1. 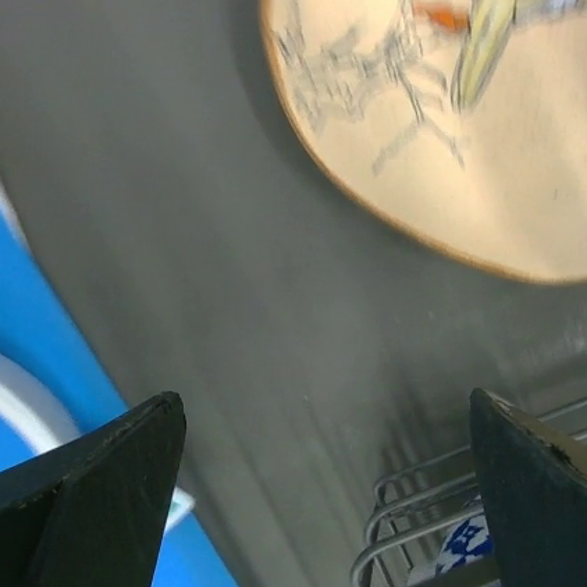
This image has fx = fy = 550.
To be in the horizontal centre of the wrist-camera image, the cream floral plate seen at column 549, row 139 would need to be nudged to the left.
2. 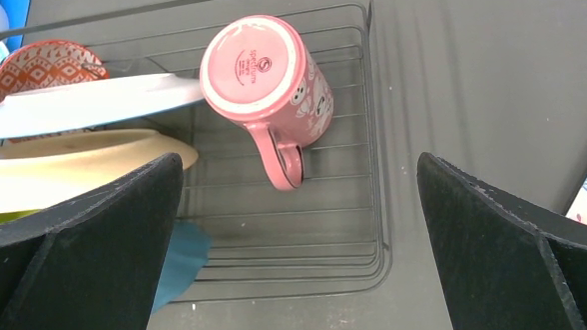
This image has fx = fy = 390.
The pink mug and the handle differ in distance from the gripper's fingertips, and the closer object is the pink mug.
